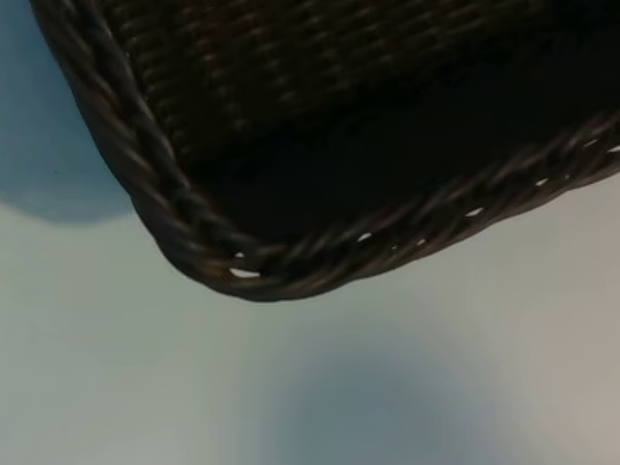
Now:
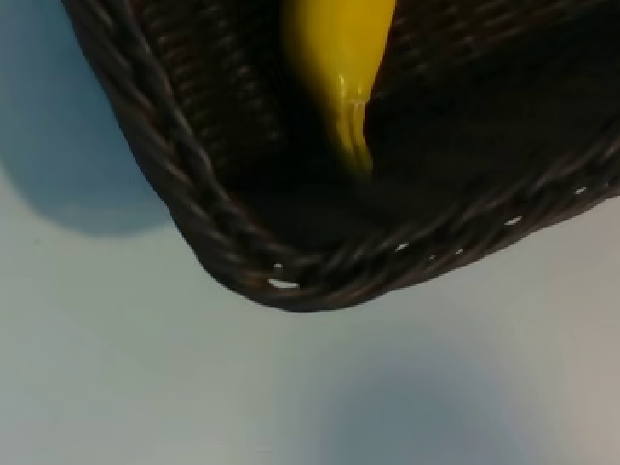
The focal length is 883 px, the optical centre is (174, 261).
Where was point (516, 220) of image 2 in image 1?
[478, 211]
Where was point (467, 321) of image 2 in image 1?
[431, 311]
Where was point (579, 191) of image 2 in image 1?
[541, 183]
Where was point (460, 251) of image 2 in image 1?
[422, 241]
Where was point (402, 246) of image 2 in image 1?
[365, 236]
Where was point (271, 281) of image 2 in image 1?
[232, 270]
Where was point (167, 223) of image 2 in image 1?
[130, 212]
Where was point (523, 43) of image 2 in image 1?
[489, 34]
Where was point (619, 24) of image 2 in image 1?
[583, 17]
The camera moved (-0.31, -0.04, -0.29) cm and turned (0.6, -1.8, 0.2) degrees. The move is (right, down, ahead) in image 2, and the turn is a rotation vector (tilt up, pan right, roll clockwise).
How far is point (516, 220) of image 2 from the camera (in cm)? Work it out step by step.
In image 1: (478, 211)
Lens distortion: small
Without the rotation = (478, 211) rotated by (-0.6, 1.8, -0.2) degrees = (509, 219)
Disparity in x = 509 - 516 = -7 px, too small to triangulate
Depth by eye ≈ 24.3 cm
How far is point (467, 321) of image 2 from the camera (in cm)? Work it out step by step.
In image 1: (431, 311)
Lens distortion: small
Without the rotation = (431, 311) rotated by (-0.6, 1.8, -0.2) degrees = (462, 320)
Disparity in x = 462 - 467 = -5 px, too small to triangulate
Depth by eye ≈ 34.3 cm
